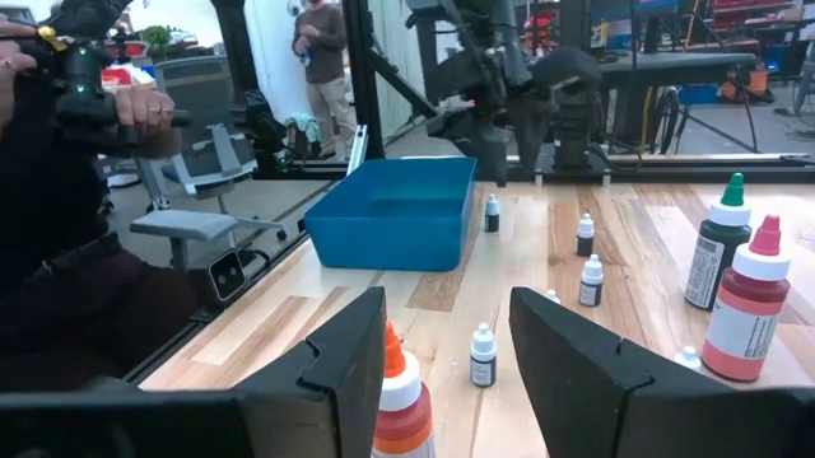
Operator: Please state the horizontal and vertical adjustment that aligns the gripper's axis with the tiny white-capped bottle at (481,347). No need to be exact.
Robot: 4 cm to the right, 13 cm down
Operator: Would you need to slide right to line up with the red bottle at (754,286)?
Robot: yes
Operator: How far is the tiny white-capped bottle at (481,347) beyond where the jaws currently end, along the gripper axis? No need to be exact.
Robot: around 16 cm
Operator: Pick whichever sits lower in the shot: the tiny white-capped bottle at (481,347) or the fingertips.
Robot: the tiny white-capped bottle at (481,347)
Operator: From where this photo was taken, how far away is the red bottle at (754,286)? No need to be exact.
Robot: around 26 cm
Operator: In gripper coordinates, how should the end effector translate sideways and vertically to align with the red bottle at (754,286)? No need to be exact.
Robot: 21 cm to the right, 7 cm down
